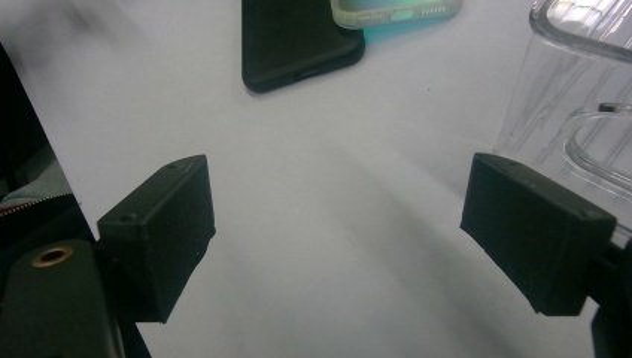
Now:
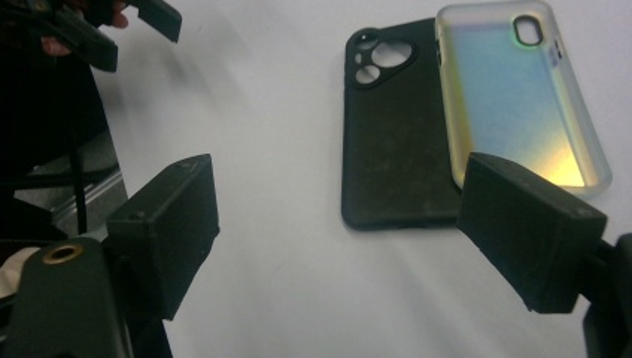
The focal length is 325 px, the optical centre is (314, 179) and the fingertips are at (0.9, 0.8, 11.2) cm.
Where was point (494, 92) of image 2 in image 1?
out of view
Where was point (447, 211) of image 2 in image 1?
[332, 48]
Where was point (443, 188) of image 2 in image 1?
[327, 32]
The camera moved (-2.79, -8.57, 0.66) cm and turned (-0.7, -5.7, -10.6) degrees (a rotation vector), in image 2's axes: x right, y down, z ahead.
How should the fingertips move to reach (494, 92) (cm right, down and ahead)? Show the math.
Same point in image 1: out of view, so can't triangulate
Estimated depth ≈ 20.3 cm
Right of the camera = (x - centre x) · depth / focal length = (494 - 314) · 20.3 / 325 = 11.2 cm
Down from the camera = (y - centre y) · depth / focal length = (92 - 179) · 20.3 / 325 = -5.4 cm
From the fingertips = (right, down, depth) - fingertips = (11.2, -5.4, 20.3) - (0.9, 0.8, 11.2) = (10.3, -6.2, 9.1) cm
Would closing now pinch that exact spot? no
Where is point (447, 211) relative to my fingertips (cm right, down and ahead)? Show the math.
Same point in image 1: (332, 48)
Lens distortion: small
Corrected for the turn = (332, 48) rotated by (0.7, 5.7, 10.6) degrees = (389, 50)
Disparity in y = 50 - 211 = -161 px
Pixels from centre = 50 - 179 = -129 px
Depth = (focal length · move down - pixels from centre · move ahead) / disparity = (325 · (-8.57) - (-129) · 0.66) / (-161) = (-2785.25 - (-85.14)) / (-161) = -2700.11 / (-161) = 16.8 cm
Right of the camera = (x - centre x) · depth / focal length = (447 - 314) · 16.8 / 325 = 6.9 cm
Down from the camera = (y - centre y) · depth / focal length = (211 - 179) · 16.8 / 325 = 1.7 cm
From the fingertips = (right, down, depth) - fingertips = (6.9, 1.7, 16.8) - (0.9, 0.8, 11.2) = (6.0, 0.9, 5.6) cm
Would closing now pinch that exact spot? no
